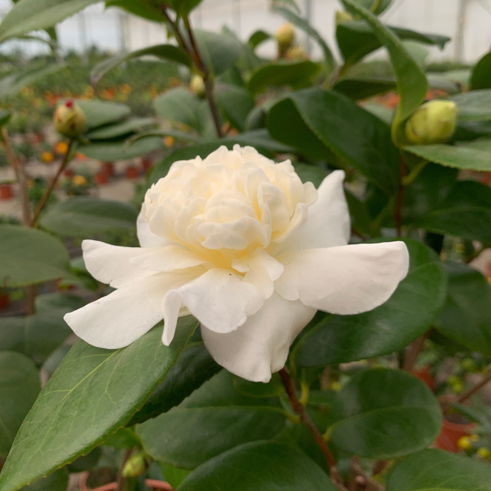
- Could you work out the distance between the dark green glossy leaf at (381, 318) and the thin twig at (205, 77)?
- Around 0.151 m
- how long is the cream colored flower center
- Around 0.049 m
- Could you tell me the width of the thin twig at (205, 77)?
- Around 0.003 m
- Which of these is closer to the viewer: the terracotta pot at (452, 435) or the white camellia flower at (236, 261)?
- The white camellia flower
